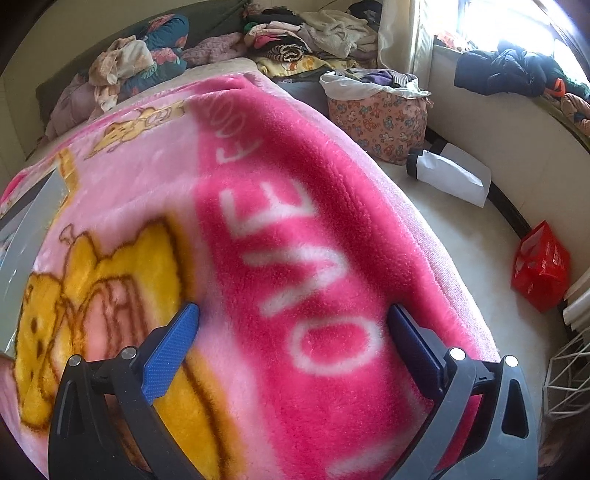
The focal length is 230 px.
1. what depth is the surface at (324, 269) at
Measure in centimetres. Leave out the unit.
9.6
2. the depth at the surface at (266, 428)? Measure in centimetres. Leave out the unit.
6.2
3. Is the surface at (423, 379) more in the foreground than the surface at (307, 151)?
Yep.
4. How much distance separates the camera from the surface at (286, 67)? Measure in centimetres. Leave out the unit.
100.7
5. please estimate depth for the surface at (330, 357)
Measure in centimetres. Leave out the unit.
7.9
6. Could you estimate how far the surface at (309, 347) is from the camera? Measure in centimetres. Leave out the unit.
8.2
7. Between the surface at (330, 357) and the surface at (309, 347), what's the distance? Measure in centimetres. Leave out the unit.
0.9
